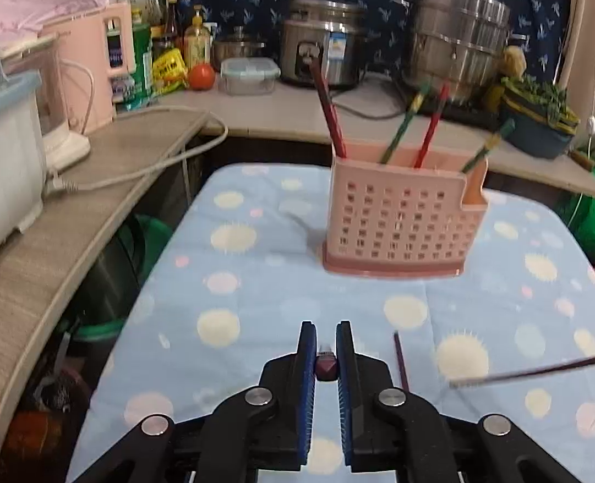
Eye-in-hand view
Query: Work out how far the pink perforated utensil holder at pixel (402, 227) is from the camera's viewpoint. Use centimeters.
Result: 35.6
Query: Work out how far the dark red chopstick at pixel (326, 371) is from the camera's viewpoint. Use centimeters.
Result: 11.4
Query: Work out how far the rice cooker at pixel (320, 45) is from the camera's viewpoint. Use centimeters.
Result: 77.3
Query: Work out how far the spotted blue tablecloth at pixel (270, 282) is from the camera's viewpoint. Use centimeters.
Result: 39.0
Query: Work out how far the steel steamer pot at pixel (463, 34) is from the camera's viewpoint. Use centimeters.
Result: 63.3
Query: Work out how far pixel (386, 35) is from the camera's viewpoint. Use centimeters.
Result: 98.8
